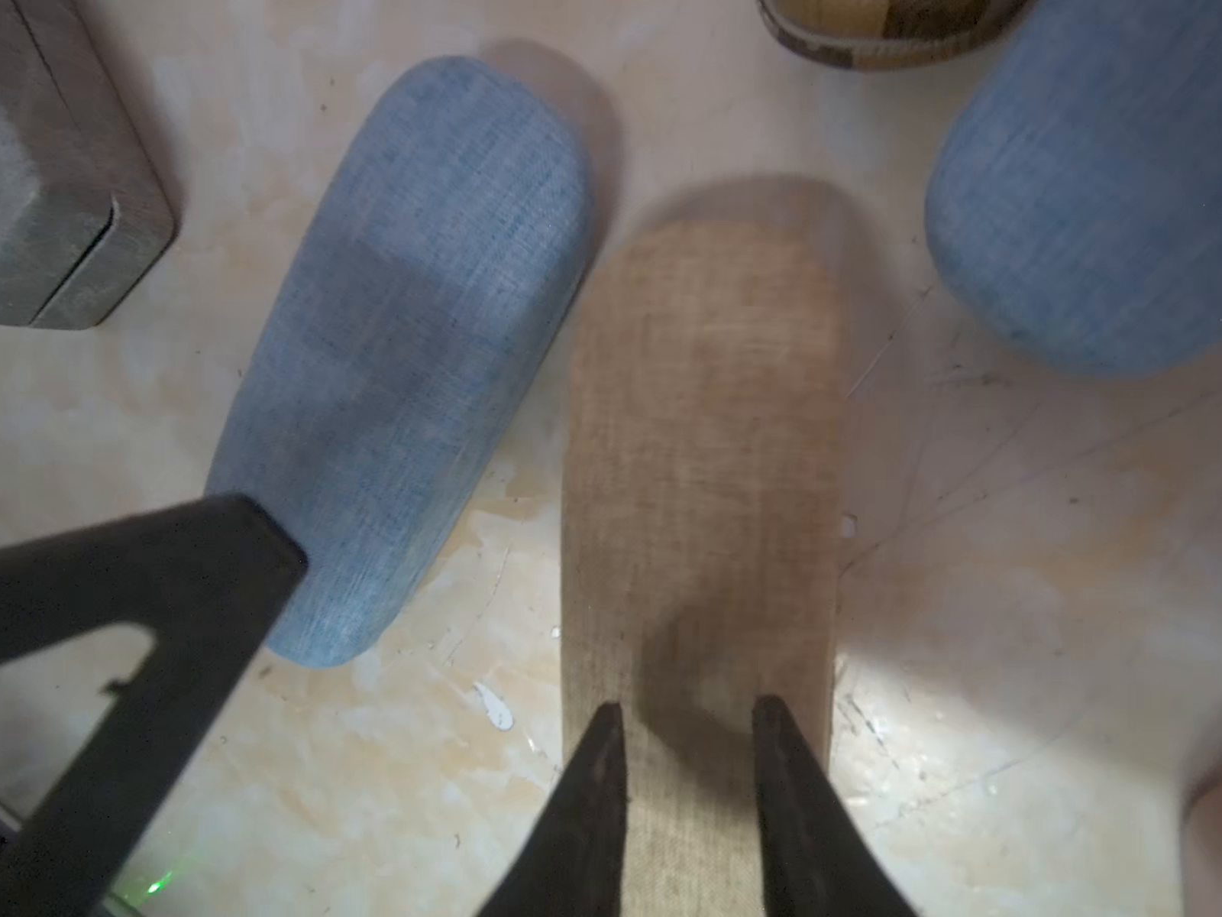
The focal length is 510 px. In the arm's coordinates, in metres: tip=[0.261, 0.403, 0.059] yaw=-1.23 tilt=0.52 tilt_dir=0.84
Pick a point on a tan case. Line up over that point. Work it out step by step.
Tan case: at (701, 396)
Going straight down, the gripper lands at: (692, 730)
Offset right in the picture ~ 0.001 m
Offset up in the picture ~ 0.061 m
Picture right, in the arm's axes = (cos(yaw), sin(yaw)) = (cos(-1.23), sin(-1.23)) = (0.334, -0.942)
Picture up, in the arm's axes = (-sin(yaw), cos(yaw)) = (0.942, 0.334)
Move = offset right * picture right + offset up * picture up = 0.001 * (0.334, -0.942) + 0.061 * (0.942, 0.334) = (0.058, 0.019) m
New position = tip + move = (0.261, 0.403) + (0.058, 0.019) = (0.319, 0.422) m
Distance to move = sqrt(0.058**2 + 0.019**2) = 0.061 m
Lined up already (within 0.02 m)? 0.061 >= 0.02, so no
